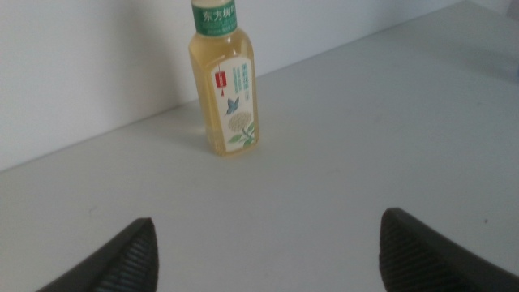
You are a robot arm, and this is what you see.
Input: How much space is there between your fingertips and the yellow tea bottle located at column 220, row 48? Answer in mm.
Output: Looks like 270 millimeters.
